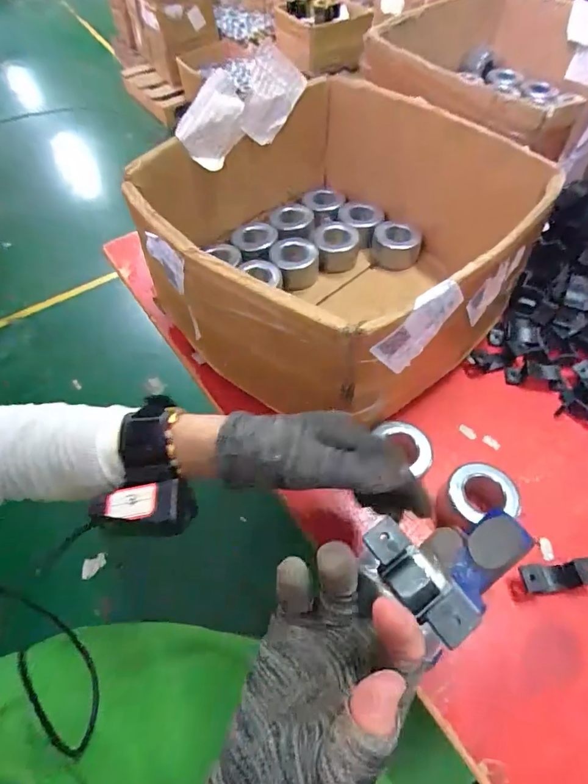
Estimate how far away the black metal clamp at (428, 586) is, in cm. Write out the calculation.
Opposite edges: (362, 538), (481, 618)
Actual size ~ 7.4 cm
Apparent size = sqrt((481 - 362)**2 + (618 - 538)**2) = 143 px
Focal length ~ 440 px
Distance = focal length * actual size / apparent size = 440 * 7.4 / 143 = 22.8 cm
